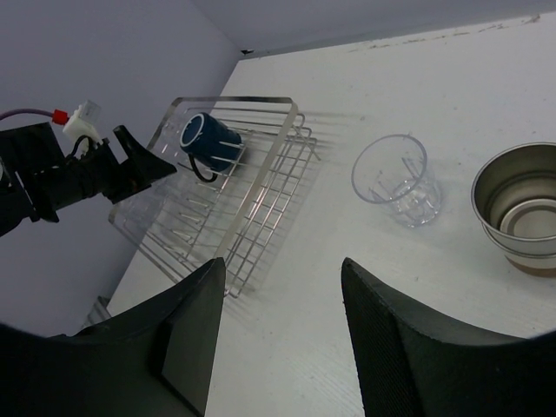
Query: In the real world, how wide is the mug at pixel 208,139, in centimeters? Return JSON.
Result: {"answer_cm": 11.2}
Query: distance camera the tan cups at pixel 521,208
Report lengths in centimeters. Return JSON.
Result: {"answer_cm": 30.3}
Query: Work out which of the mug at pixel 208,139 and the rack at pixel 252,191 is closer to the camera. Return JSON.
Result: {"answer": "rack"}
